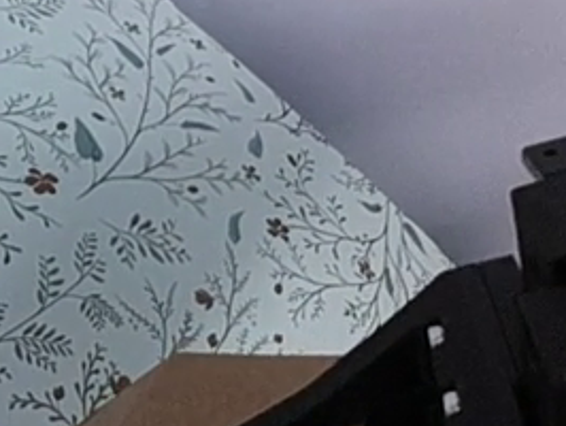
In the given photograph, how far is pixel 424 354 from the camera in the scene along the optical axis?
0.152 metres

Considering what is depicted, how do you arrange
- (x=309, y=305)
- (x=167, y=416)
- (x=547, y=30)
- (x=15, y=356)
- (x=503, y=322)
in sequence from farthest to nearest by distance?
(x=547, y=30) > (x=309, y=305) > (x=15, y=356) > (x=167, y=416) > (x=503, y=322)

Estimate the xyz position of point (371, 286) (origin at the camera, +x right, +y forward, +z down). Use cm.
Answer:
(6.1, 49.2, 4.9)

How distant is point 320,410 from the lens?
5.92 inches

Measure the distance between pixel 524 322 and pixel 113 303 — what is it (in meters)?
0.253

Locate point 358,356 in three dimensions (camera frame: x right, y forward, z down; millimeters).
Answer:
(17, 153, 30)

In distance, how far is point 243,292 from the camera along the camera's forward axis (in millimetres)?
403

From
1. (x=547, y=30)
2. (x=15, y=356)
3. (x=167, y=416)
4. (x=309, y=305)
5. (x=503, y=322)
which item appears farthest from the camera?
(x=547, y=30)

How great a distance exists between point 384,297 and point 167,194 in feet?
0.565

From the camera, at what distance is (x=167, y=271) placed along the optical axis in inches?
14.71

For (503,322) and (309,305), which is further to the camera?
(309,305)

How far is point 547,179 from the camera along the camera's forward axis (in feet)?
0.445

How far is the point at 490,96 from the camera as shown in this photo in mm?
598

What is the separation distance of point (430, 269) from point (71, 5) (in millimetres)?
334

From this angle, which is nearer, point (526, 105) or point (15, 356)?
point (15, 356)

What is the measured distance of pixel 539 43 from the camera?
568mm

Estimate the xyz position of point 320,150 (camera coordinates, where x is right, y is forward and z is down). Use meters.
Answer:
(0.029, 0.567, -0.049)

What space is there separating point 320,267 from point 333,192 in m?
0.089

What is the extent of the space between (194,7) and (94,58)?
0.209m

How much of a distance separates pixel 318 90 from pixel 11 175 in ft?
1.152

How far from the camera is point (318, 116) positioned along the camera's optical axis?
64.9 centimetres

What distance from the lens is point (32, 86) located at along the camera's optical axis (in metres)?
0.398
